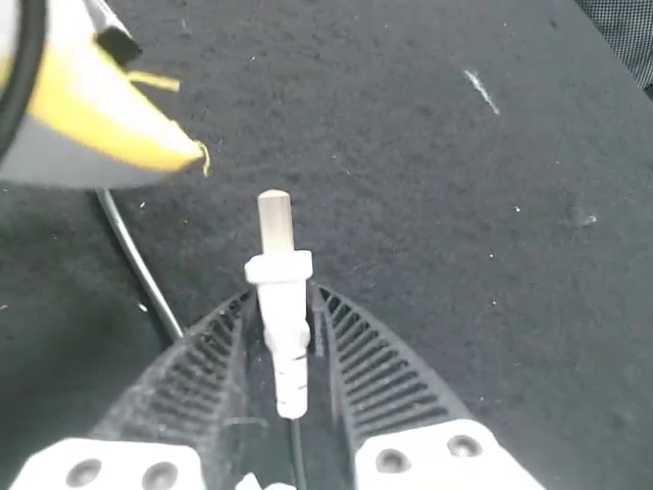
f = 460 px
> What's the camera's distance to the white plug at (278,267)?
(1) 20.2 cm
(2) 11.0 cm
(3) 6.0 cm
(2) 11.0 cm
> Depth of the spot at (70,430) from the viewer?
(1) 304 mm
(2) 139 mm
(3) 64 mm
(2) 139 mm
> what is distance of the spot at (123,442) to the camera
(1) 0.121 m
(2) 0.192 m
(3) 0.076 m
(3) 0.076 m
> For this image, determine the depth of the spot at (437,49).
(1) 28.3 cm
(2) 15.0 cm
(1) 28.3 cm
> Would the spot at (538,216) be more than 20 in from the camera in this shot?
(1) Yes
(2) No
(2) No
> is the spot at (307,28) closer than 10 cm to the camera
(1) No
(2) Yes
(1) No
